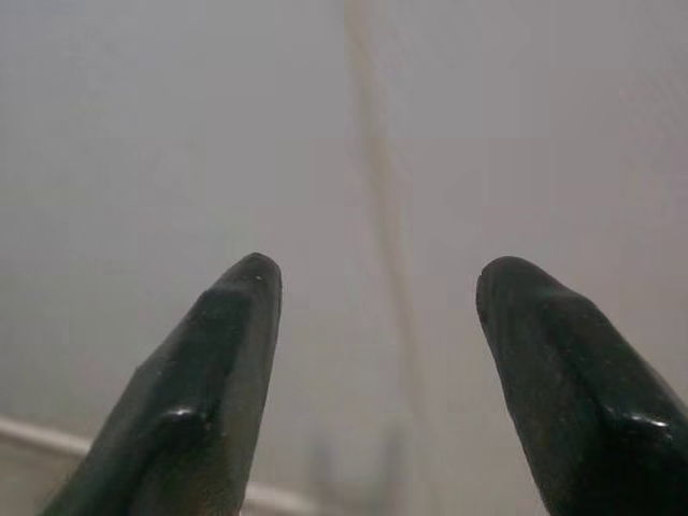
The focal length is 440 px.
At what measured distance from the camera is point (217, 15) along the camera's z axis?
17.5 cm

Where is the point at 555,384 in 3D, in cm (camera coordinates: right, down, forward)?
(3.2, 2.0, 6.5)

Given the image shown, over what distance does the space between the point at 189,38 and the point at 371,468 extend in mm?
404

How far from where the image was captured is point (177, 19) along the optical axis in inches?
7.09

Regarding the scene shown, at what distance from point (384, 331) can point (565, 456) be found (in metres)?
0.209

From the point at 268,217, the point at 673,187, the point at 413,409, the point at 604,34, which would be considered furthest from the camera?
the point at 413,409

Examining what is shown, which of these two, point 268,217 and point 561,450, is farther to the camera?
point 268,217

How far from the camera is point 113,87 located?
0.213 m

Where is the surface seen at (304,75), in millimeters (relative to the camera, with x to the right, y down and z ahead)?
(-15, -73, 181)

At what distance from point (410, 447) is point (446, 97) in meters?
0.308

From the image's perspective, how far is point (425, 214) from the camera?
0.208 m

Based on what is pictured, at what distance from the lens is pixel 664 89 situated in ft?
0.480

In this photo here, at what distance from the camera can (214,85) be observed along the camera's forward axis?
0.196 metres

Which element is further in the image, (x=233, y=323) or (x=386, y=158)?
(x=386, y=158)

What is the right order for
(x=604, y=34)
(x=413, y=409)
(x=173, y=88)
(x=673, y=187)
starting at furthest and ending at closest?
1. (x=413, y=409)
2. (x=173, y=88)
3. (x=673, y=187)
4. (x=604, y=34)

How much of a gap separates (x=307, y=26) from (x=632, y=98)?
0.120 m

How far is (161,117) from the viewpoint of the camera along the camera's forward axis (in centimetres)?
21.7

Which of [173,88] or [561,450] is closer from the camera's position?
[561,450]

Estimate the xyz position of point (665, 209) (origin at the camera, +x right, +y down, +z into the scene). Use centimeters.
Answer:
(12.8, -1.8, 17.2)

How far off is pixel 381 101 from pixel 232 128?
0.243 ft

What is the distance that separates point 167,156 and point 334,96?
0.104m

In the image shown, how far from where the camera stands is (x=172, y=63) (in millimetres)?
195

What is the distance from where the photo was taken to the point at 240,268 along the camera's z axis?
9.1 centimetres
